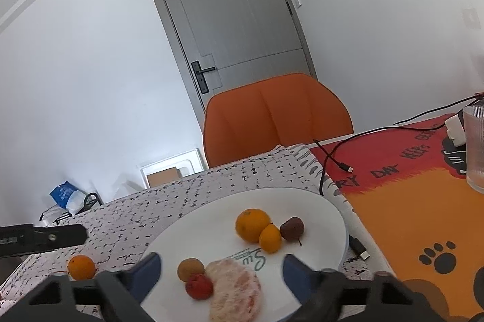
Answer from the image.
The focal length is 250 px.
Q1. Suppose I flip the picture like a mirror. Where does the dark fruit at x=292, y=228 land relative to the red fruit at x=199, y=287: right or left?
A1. left

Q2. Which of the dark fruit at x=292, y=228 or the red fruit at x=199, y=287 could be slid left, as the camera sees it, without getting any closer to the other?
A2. the red fruit

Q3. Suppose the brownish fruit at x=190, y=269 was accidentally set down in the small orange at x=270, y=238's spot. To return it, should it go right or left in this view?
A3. left

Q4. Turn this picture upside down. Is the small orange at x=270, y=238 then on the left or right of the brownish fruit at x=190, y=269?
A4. left

